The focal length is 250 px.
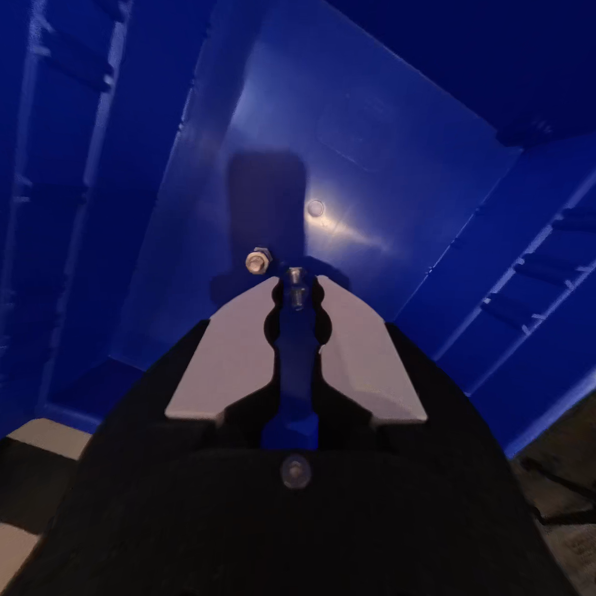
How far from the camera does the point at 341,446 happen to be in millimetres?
150

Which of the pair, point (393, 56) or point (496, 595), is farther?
point (393, 56)

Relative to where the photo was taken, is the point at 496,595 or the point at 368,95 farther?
the point at 368,95

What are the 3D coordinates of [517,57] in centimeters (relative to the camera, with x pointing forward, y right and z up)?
(10.4, 9.1, 10.0)

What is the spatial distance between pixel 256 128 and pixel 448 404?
161 millimetres

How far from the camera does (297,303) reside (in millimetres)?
139

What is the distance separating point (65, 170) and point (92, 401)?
0.486ft

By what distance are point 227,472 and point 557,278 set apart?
0.143 meters

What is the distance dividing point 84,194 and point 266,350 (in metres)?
0.110

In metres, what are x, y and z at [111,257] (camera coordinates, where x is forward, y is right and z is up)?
(0.147, -0.109, 0.024)

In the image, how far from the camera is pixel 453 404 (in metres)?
0.066

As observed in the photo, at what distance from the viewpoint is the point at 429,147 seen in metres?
0.147

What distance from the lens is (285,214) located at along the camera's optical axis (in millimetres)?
161

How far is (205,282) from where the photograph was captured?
0.178 meters

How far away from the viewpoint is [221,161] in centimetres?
15.0

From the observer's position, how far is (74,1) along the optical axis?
76mm

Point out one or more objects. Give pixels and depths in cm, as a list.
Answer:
- blue bin (371,135): 14.5 cm
- bolt (296,290): 13.7 cm

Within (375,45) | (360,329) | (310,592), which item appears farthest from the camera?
(375,45)
